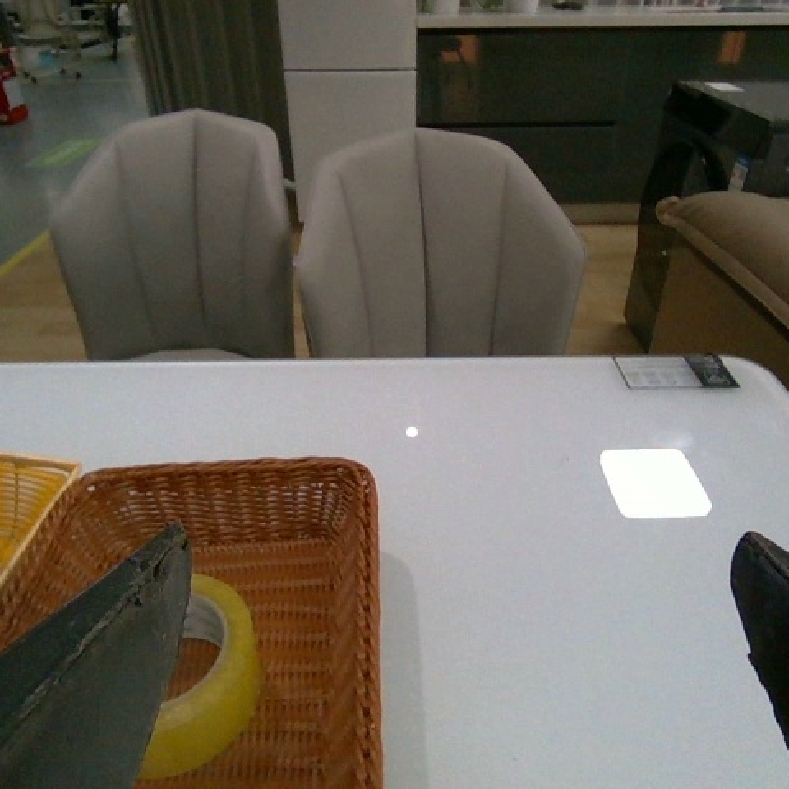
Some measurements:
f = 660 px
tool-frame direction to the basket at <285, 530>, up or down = down
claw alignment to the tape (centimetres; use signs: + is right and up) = (-12.5, -26.7)
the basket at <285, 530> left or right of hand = left
